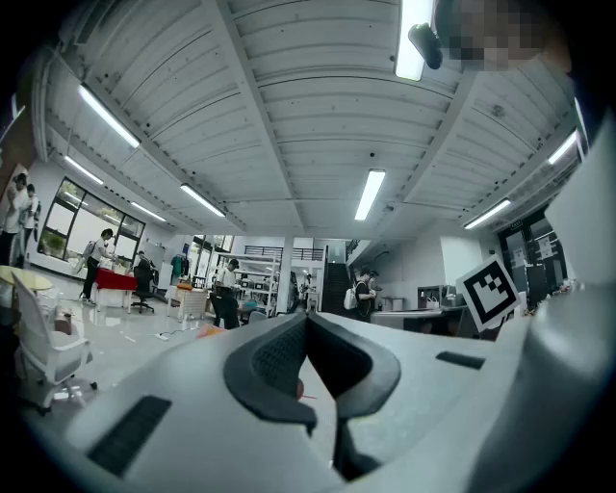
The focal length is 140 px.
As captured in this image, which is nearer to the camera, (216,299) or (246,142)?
(246,142)

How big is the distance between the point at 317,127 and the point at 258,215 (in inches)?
106.64

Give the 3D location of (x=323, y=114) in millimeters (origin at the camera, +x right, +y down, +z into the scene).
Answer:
(197, -1396, 1241)

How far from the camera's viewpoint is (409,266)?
384.0 cm

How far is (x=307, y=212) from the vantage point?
3.352 m

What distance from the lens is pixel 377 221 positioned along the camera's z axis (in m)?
3.461

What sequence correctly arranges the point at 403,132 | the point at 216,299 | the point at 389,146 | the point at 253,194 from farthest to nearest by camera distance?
1. the point at 253,194
2. the point at 216,299
3. the point at 389,146
4. the point at 403,132

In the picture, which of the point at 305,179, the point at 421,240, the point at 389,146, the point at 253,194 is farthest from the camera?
the point at 421,240

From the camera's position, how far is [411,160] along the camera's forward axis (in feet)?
5.248

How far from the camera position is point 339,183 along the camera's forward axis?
7.595 feet

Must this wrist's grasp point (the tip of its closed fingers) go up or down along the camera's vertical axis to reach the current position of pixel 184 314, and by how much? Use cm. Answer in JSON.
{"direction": "down", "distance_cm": 154.1}

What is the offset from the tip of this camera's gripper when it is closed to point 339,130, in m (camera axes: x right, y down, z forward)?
(0.384, -1.376, 1.302)

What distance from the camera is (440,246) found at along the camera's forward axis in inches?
105.02

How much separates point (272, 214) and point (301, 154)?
6.495 feet

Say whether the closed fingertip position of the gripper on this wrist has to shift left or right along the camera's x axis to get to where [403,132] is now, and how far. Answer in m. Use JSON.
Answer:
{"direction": "right", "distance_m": 1.143}

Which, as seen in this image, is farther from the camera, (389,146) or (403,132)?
(389,146)

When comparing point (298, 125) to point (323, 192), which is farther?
point (323, 192)

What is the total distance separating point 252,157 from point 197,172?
1201 millimetres

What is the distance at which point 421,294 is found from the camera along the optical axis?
3.043 meters

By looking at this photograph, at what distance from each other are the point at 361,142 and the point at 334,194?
1.139m

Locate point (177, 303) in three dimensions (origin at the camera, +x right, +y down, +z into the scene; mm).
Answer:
(-3120, 1463, 2704)

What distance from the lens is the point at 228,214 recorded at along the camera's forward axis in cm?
356.3

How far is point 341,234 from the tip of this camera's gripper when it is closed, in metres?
4.044

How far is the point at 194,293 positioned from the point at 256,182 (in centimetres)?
292.5

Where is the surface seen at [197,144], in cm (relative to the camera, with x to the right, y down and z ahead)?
(-156.4, -144.1, 156.9)

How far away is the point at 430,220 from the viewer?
2943 millimetres

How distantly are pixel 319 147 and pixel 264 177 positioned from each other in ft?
3.593
